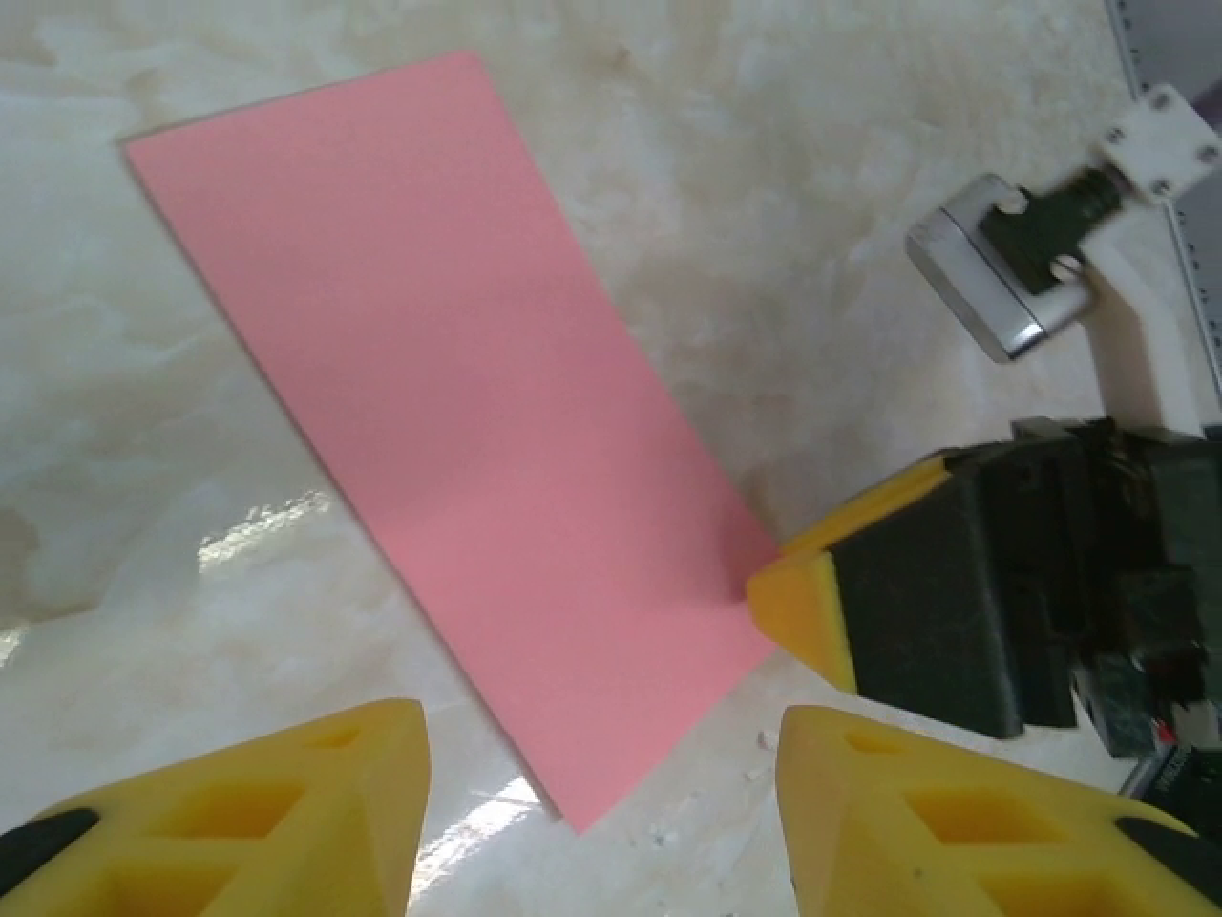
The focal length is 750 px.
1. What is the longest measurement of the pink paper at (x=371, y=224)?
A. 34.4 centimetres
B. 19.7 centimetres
B. 19.7 centimetres
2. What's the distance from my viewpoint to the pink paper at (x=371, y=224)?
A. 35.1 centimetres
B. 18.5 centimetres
B. 18.5 centimetres
